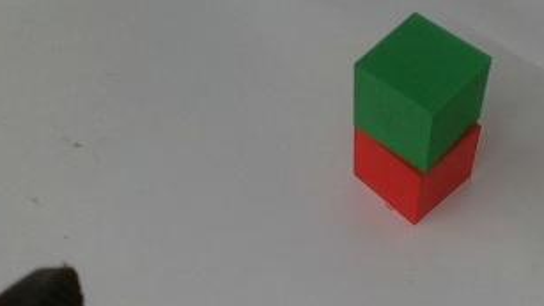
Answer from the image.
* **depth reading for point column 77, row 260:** 17.4 inches
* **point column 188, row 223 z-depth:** 17.8 inches
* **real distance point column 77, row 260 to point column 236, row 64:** 6.3 inches
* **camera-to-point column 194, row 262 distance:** 17.3 inches
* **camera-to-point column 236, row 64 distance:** 20.4 inches
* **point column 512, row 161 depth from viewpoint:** 18.3 inches
